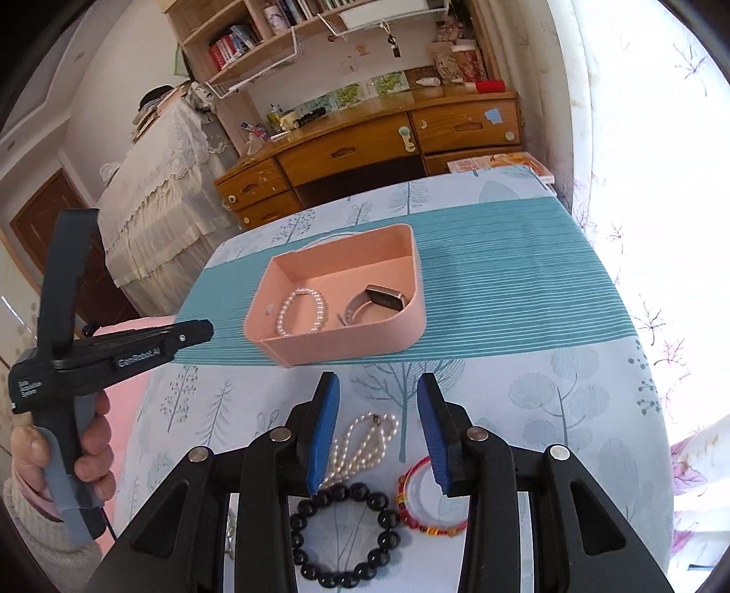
**Question:** What is the true 3D distance from the white smartwatch near (386,297) to the pink open box near (338,338)?
[A] 0.061 m [B] 0.105 m [C] 0.036 m
**Answer:** [A] 0.061 m

**Question:** What is the distance between the camera and the white smartwatch near (386,297)?
[A] 0.062 m [B] 0.127 m [C] 0.259 m [D] 0.529 m
**Answer:** [C] 0.259 m

**Question:** Which has the lower depth value, the point at (170,291) or the pink open box near (338,338)?
[A] the pink open box near (338,338) [B] the point at (170,291)
**Answer:** [A] the pink open box near (338,338)

**Question:** What is the depth value of the point at (395,80)?
[A] 0.973 m [B] 0.219 m [C] 0.461 m [D] 2.050 m
**Answer:** [A] 0.973 m

